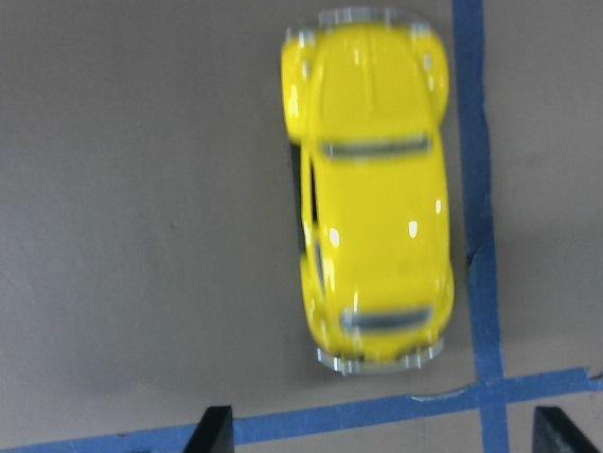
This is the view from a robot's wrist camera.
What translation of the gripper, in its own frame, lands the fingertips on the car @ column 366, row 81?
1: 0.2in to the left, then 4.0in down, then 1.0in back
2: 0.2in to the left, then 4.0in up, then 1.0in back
2: 0.2in to the left, then 4.0in up, then 1.0in back

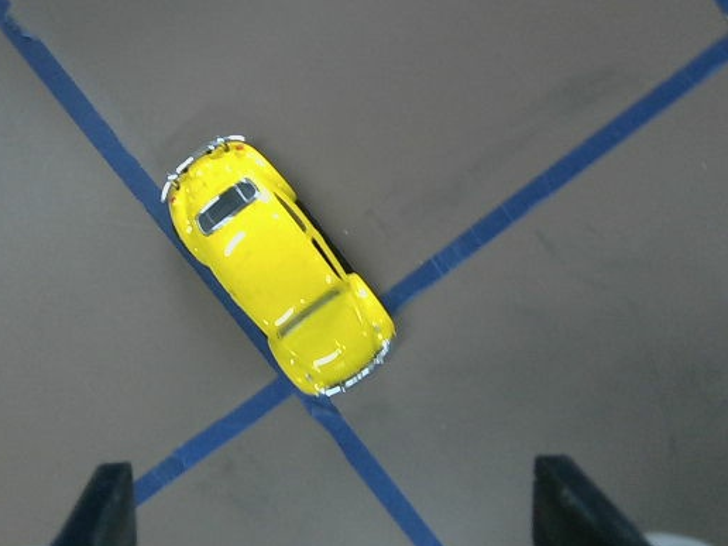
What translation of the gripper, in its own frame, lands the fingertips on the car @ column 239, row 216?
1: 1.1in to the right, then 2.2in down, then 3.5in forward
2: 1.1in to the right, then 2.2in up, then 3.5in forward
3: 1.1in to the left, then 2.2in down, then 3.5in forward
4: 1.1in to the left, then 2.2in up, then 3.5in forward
4: 1.1in to the left, then 2.2in up, then 3.5in forward

